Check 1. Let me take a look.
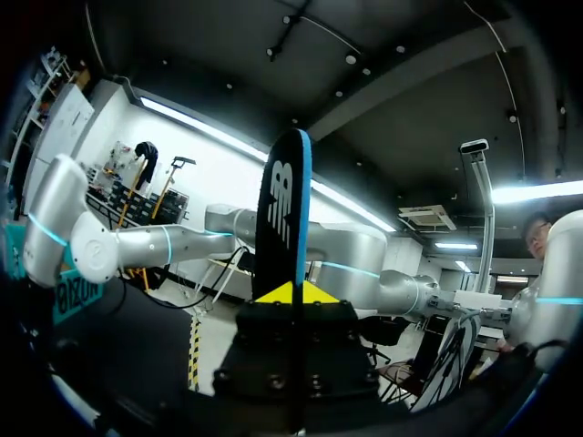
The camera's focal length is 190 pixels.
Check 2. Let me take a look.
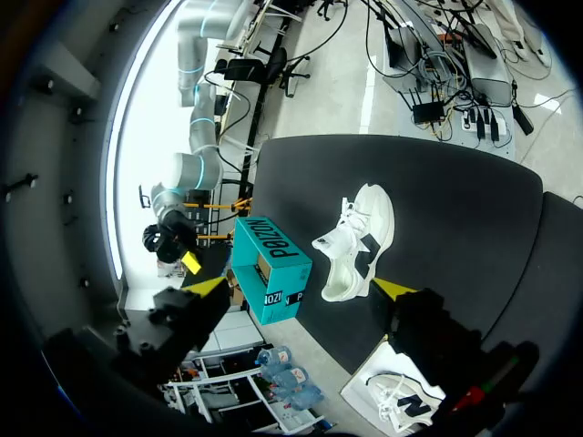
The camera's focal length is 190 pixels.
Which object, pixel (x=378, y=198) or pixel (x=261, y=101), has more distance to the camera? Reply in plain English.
Pixel (x=261, y=101) is the farther one.
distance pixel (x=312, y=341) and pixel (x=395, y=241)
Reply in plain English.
1.90 m
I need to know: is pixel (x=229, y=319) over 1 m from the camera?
Yep
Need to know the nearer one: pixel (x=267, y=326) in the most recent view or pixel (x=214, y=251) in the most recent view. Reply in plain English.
It looks like pixel (x=214, y=251) in the most recent view is nearer.
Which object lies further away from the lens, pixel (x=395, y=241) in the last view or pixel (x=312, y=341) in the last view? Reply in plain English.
It would be pixel (x=312, y=341) in the last view.
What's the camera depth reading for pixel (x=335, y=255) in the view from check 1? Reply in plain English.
Roughly 0.34 m.
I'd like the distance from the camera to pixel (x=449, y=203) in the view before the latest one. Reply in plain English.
Its depth is about 2.89 m.
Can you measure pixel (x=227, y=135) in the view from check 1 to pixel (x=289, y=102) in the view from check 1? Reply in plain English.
Best guess: 1.06 m.
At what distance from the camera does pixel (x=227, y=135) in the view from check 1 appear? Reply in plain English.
I'd estimate 2.61 m.
